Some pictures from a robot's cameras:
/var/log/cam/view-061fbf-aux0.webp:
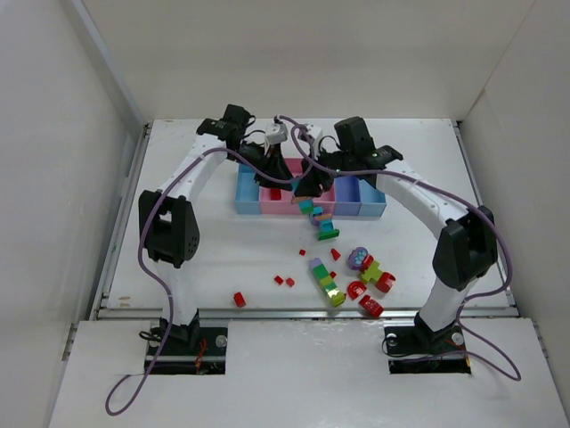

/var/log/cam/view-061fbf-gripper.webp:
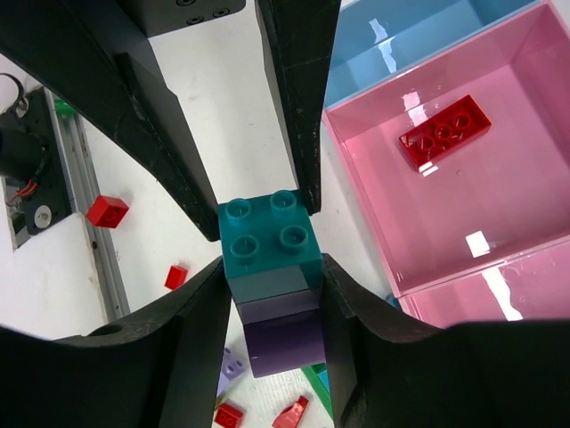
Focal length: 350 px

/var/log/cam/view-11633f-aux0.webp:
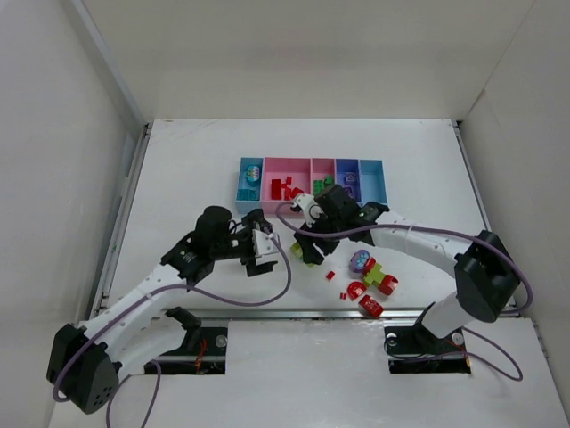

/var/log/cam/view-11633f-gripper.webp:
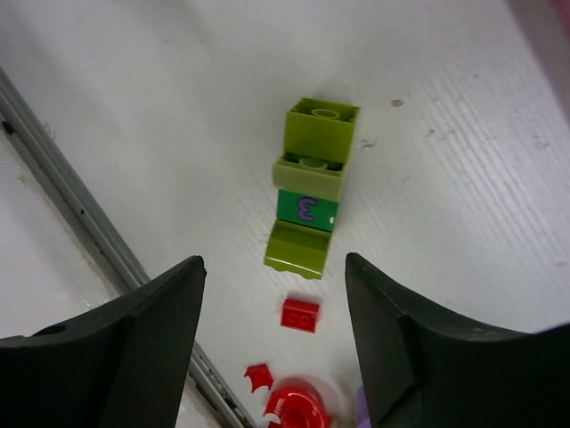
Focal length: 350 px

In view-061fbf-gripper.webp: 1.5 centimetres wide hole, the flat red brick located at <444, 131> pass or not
no

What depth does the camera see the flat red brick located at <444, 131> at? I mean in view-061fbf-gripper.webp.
The flat red brick located at <444, 131> is at a depth of 29.1 centimetres.

